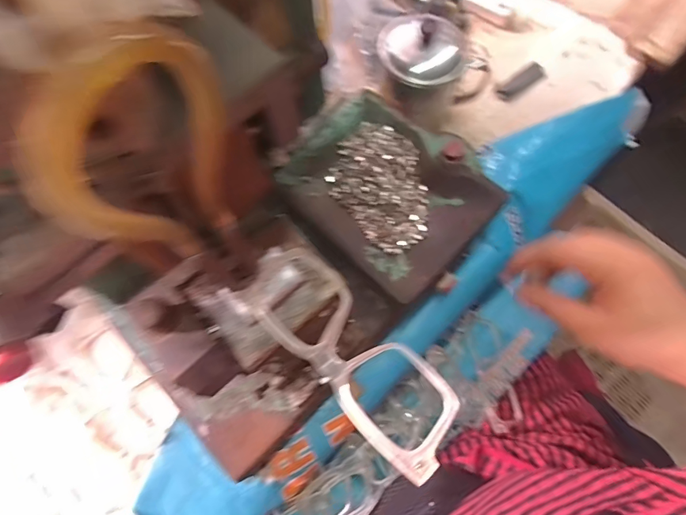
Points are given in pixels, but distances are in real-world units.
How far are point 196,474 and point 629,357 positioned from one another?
0.364 meters

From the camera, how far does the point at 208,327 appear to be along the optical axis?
0.241m

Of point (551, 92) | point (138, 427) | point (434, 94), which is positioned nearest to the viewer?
point (138, 427)

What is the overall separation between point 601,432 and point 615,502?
282 millimetres

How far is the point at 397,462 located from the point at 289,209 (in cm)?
25.9

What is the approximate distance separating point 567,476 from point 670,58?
56.3cm

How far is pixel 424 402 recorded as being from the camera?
1.573ft

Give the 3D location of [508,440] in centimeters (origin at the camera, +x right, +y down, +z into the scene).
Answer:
(18.2, 20.0, 44.8)

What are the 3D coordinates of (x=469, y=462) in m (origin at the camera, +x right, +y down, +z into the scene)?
(0.124, 0.200, 0.400)

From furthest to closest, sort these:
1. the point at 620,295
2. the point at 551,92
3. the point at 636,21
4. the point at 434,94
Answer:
1. the point at 636,21
2. the point at 551,92
3. the point at 434,94
4. the point at 620,295

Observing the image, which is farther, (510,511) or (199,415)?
(199,415)

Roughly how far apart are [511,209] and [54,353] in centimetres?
50.0

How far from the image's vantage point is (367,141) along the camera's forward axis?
0.418m

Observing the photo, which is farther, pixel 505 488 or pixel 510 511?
pixel 505 488

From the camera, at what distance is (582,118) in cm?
46.4

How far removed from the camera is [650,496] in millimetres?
244

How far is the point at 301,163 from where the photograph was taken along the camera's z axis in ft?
1.356

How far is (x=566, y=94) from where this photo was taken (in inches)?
20.26

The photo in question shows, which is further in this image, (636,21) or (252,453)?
(636,21)

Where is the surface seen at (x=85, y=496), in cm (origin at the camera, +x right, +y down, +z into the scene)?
(-23.2, 21.5, 37.4)

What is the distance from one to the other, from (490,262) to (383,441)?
0.293 metres

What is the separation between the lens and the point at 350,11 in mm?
512

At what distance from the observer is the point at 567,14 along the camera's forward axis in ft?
1.801
